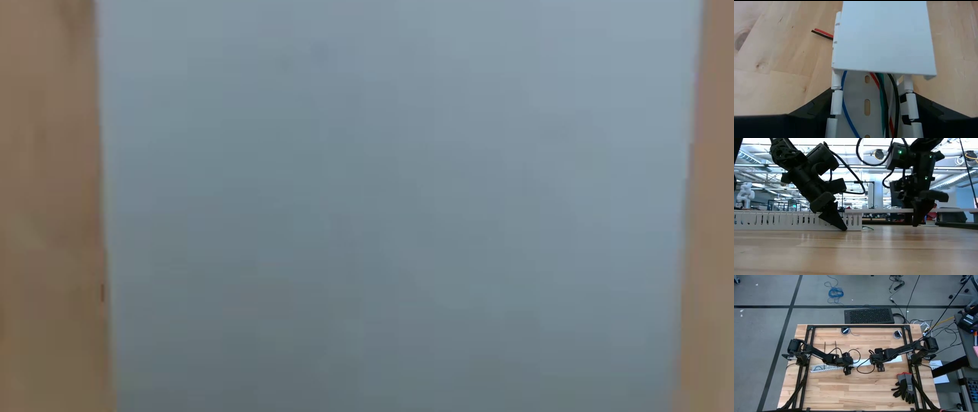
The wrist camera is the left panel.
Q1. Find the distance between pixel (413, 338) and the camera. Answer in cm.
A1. 6.1 cm

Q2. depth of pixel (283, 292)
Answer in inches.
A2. 2.3 in

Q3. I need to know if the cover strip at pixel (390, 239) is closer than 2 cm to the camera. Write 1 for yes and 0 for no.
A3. 0

